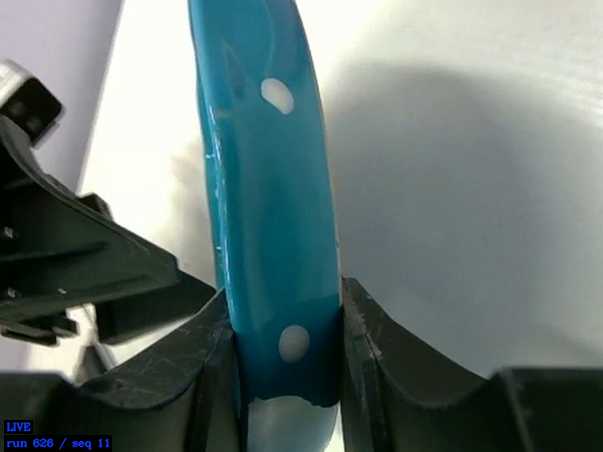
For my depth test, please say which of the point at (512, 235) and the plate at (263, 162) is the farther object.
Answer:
The point at (512, 235)
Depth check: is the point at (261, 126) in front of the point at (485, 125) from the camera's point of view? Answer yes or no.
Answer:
Yes
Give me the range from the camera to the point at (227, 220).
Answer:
105 millimetres
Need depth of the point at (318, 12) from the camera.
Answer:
304 millimetres
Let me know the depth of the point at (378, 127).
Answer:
262 millimetres
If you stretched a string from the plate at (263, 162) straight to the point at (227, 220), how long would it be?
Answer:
14 millimetres
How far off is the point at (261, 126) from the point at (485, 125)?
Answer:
140 millimetres
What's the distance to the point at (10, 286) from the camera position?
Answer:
239 millimetres
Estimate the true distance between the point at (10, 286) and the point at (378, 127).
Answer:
190 millimetres
